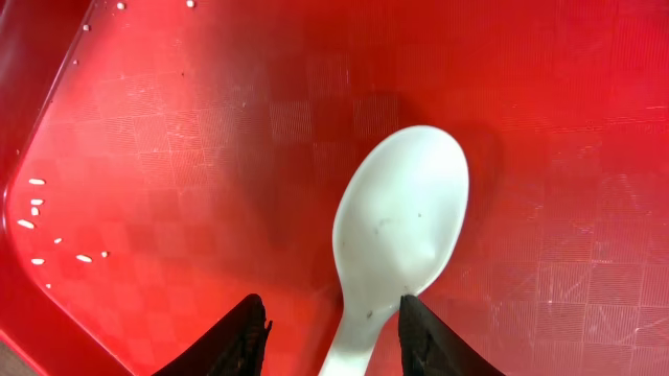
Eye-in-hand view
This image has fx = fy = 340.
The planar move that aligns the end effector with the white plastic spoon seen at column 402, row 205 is two centimetres right and three centimetres up.
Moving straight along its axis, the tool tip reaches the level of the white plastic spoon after one centimetre.
